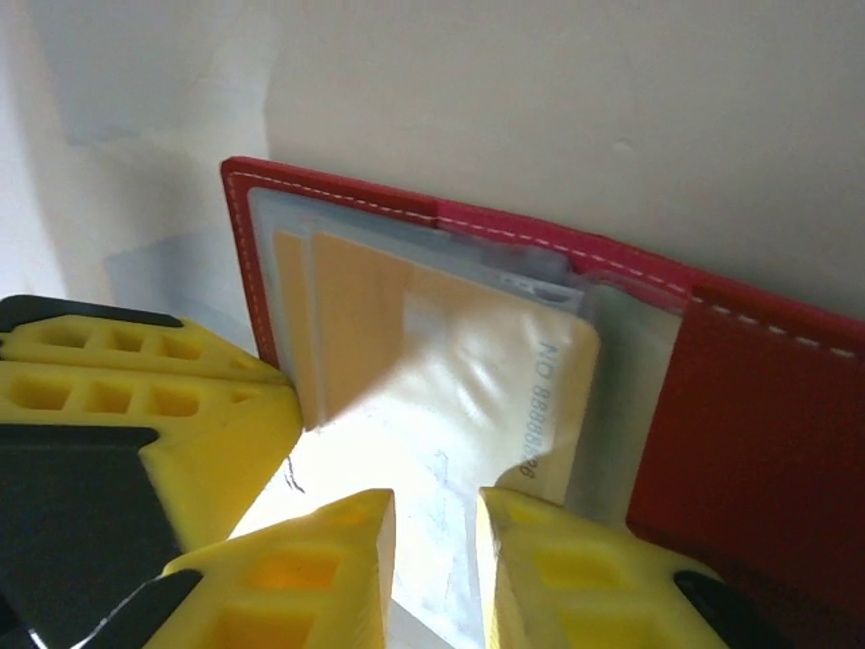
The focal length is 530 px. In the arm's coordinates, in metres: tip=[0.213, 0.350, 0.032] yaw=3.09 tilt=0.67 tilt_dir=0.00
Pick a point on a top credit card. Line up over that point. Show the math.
Top credit card: pixel (407, 326)
Where the gripper would land: (460, 492)
Offset right in the image ≈ -0.013 m
Offset up in the image ≈ 0.030 m
Image right, in the arm's axes = (cos(yaw), sin(yaw)) = (cos(3.09), sin(3.09)) = (-0.999, 0.052)
Image up, in the arm's axes = (-sin(yaw), cos(yaw)) = (-0.052, -0.999)
Move = offset right * image right + offset up * image up = -0.013 * (-0.999, 0.052) + 0.030 * (-0.052, -0.999) = (0.011, -0.031) m
Target = tip + move = (0.213, 0.350) + (0.011, -0.031) = (0.224, 0.319) m
Distance to move = sqrt(0.011^2 + (-0.031)^2) = 0.033 m
Lined up already (within 0.02 m)? 0.033 >= 0.02, so no
